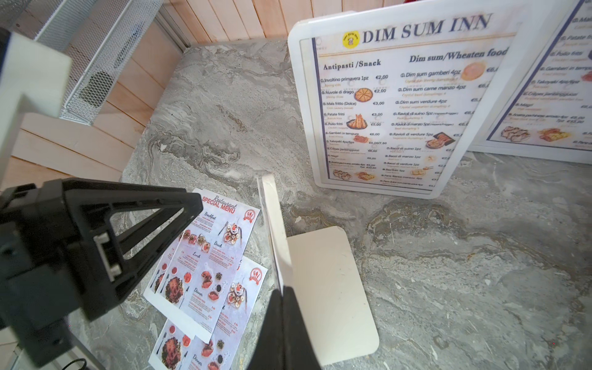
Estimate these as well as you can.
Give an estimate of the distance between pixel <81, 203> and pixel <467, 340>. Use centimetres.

My estimate is 37 cm.

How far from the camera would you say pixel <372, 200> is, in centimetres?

Depth: 31 cm.

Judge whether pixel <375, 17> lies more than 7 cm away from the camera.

Yep

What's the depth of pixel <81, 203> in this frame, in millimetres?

108 mm from the camera.

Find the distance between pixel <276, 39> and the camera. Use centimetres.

It's roughly 51 cm from the lens.

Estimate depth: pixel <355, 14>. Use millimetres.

154 mm, roughly.

